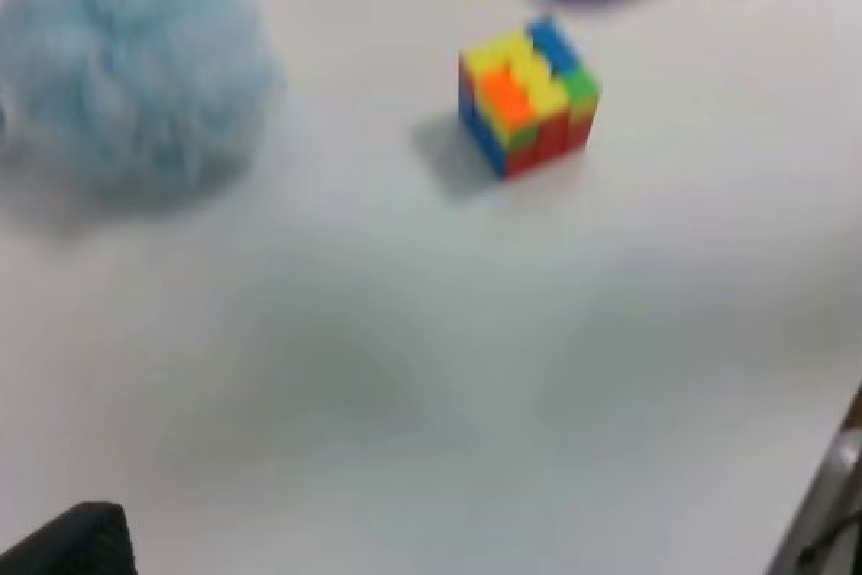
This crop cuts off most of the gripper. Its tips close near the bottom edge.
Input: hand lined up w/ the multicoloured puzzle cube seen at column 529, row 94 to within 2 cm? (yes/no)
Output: No.
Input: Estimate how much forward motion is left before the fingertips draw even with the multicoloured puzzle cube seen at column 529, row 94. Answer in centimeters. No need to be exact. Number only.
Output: 40
